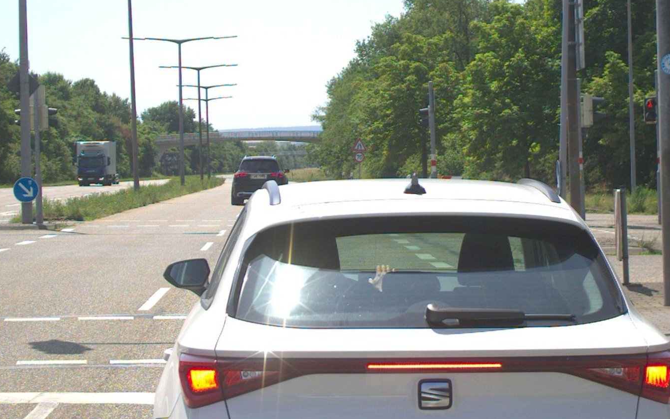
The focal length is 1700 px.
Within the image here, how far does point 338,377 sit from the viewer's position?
188 inches

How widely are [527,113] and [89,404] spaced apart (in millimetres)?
53591

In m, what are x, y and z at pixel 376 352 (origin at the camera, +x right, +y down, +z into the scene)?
(0.12, 0.40, 4.81)

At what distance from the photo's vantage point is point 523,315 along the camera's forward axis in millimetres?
5072

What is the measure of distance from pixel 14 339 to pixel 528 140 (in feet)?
177

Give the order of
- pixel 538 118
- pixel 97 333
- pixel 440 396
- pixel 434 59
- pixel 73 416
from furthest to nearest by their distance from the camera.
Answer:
pixel 434 59
pixel 538 118
pixel 97 333
pixel 73 416
pixel 440 396

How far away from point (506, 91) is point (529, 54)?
1.65 meters

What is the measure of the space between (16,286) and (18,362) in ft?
25.8

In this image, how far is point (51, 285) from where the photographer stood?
2079 cm

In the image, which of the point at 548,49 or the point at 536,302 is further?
the point at 548,49

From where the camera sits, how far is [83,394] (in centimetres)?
1118

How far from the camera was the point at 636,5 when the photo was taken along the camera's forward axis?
60.4 m

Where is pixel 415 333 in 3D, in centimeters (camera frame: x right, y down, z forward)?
(23, 35, 482)

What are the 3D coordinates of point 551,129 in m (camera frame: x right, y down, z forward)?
(8.13, -2.98, 63.99)

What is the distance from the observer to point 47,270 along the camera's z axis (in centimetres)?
2358

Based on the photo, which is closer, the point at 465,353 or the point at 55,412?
the point at 465,353

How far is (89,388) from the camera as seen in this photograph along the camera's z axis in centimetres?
1142

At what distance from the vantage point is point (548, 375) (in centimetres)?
481

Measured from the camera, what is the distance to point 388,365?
15.7ft

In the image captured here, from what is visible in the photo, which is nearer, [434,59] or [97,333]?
[97,333]

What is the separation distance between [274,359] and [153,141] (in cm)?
6613

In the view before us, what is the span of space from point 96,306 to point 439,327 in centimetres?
1329

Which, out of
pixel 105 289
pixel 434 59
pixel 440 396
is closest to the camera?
pixel 440 396
